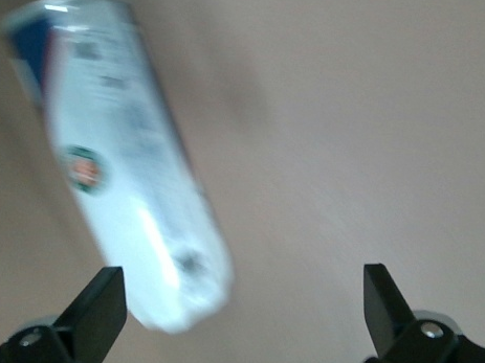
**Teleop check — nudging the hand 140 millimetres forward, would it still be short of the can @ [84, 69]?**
No

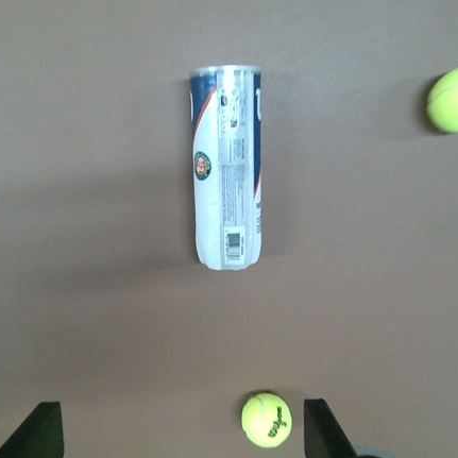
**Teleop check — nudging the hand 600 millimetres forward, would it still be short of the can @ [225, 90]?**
No

